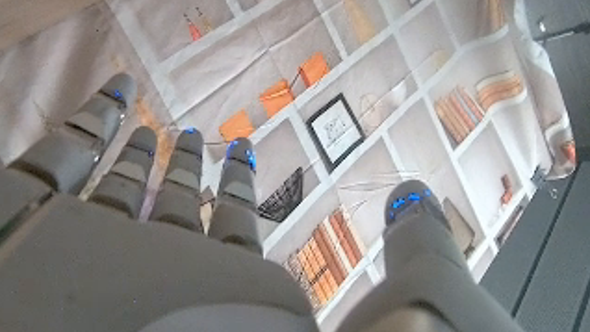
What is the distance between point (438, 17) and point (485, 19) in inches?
5.41

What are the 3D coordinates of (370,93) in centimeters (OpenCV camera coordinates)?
(13.6, -12.9, 80.4)

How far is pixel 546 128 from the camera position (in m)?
1.163

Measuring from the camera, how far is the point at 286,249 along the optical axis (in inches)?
26.54

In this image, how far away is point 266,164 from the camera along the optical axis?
2.147ft

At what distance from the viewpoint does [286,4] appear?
698 millimetres

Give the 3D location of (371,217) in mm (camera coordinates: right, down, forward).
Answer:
(132, 83, 789)

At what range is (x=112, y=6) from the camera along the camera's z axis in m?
0.514

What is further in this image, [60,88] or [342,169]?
[342,169]

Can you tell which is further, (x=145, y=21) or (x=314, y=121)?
(x=314, y=121)

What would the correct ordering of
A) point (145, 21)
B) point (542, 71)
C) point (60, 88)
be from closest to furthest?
point (60, 88) → point (145, 21) → point (542, 71)

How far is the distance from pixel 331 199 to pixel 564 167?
0.786 metres

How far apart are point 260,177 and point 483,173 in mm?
585

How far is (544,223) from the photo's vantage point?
233.9cm

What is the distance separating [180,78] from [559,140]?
3.366 feet

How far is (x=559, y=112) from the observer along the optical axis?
1.151 metres

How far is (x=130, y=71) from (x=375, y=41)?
49.1cm

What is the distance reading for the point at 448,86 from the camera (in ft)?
3.111

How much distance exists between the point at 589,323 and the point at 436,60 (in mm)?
1577

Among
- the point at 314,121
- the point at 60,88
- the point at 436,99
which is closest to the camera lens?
the point at 60,88

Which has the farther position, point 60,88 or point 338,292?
point 338,292

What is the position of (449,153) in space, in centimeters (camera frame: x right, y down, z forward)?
(31.7, -3.0, 93.5)

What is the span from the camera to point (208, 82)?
59.7cm
